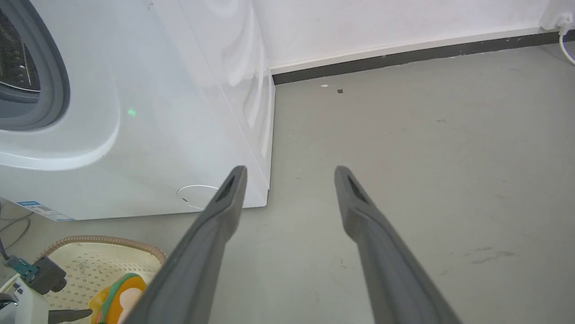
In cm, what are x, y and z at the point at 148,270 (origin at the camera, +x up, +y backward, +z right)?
(-22.1, -43.2, -27.4)

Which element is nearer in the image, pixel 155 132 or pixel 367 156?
pixel 155 132

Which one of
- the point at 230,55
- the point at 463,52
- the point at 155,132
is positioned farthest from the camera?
the point at 463,52

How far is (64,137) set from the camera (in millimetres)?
344

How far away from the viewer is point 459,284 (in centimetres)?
35.7

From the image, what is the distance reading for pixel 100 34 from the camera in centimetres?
20.2

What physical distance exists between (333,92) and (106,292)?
751 millimetres

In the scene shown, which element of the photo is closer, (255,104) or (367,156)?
(255,104)

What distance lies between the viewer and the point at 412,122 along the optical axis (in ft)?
1.935

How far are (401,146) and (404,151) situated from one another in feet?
0.061

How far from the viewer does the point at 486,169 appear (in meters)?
0.468

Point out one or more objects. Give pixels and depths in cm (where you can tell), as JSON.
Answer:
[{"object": "white cord", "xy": [564, 51]}, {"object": "washing machine", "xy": [157, 135], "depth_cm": 30.8}, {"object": "dark baseboard", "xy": [404, 56], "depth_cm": 72.0}]

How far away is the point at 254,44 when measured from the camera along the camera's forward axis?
0.563 m

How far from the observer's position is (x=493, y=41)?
66.8 centimetres

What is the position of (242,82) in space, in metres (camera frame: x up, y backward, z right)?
(0.146, -0.416, -0.083)

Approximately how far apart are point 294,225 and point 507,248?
15.41 inches

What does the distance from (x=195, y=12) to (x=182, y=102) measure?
11.0 centimetres

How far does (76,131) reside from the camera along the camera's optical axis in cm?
33.3
